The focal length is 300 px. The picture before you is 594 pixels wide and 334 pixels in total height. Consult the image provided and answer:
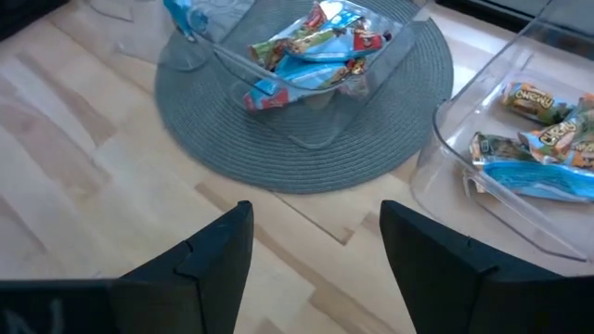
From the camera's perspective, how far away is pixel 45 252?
0.941ft

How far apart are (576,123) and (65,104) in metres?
0.566

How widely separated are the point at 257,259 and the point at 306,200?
0.071m

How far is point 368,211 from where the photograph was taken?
28.7cm

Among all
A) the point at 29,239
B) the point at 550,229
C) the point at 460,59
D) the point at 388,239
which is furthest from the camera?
the point at 460,59

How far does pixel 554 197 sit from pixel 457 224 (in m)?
0.089

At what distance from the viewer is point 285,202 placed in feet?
0.972

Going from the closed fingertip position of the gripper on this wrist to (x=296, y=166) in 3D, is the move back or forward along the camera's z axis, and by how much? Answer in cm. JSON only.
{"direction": "forward", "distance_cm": 20.4}

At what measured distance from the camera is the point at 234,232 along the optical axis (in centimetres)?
8.1

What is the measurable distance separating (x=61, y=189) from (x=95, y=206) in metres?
0.048

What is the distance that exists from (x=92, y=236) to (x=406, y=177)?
314 millimetres

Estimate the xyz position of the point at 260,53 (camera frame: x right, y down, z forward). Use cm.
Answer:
(-4.2, -13.2, 35.0)

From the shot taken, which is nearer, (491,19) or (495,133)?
(495,133)

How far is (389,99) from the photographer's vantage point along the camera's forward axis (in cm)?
34.5

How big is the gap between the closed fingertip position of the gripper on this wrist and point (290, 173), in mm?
201

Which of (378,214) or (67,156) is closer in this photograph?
(378,214)

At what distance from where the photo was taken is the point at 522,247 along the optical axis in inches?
10.30

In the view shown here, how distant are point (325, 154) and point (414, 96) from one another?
0.128m

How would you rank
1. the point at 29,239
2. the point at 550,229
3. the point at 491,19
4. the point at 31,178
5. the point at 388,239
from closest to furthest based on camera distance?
the point at 388,239, the point at 550,229, the point at 29,239, the point at 31,178, the point at 491,19

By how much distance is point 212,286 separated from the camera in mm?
66

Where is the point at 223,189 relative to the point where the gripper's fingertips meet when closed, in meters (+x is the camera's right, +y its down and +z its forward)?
(-0.085, 0.005, 0.198)

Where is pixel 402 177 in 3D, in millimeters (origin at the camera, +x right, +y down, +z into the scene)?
(105, 11, 300)

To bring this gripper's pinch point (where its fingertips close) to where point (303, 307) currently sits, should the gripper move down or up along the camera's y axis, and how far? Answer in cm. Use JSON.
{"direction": "down", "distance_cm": 9.9}

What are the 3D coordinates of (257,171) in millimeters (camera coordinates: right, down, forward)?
(-41, 5, 313)

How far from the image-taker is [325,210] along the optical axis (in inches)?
11.42

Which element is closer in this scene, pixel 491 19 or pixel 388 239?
pixel 388 239

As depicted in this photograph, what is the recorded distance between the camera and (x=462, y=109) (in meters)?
0.334
